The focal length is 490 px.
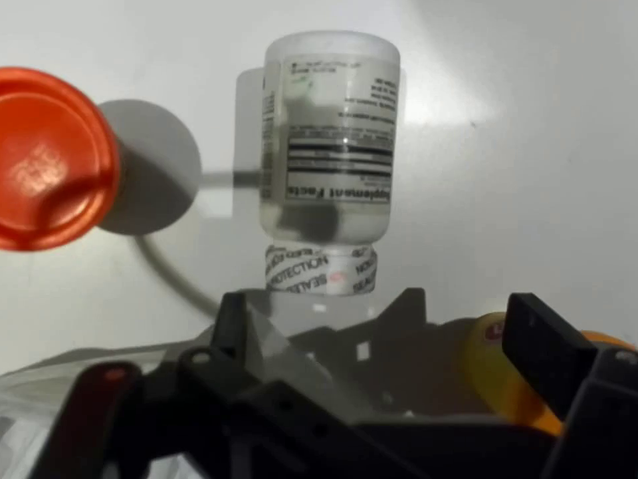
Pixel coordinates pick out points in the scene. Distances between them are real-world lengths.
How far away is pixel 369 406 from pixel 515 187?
0.11 metres

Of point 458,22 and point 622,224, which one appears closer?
point 458,22

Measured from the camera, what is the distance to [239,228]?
0.20 m

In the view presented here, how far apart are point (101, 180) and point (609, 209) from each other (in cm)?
20.4

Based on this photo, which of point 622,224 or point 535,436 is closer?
point 535,436

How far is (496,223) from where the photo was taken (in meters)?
0.21

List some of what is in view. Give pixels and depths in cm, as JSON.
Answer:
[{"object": "red-lidded tub", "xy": [21, 159], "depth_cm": 13.4}]

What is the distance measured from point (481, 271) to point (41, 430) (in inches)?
7.47

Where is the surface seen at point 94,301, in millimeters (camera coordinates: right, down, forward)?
(-90, 25, 190)

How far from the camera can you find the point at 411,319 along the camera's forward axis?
211 mm

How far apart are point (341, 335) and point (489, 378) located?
5.9cm

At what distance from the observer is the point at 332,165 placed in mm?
158

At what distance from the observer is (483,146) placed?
0.21 metres

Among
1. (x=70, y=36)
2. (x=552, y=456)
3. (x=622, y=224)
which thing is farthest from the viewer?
(x=622, y=224)

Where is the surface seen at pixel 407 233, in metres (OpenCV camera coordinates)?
(0.037, -0.002, 0.206)

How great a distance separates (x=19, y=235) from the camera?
13.3 centimetres

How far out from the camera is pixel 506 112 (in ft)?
0.68

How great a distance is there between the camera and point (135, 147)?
185 millimetres
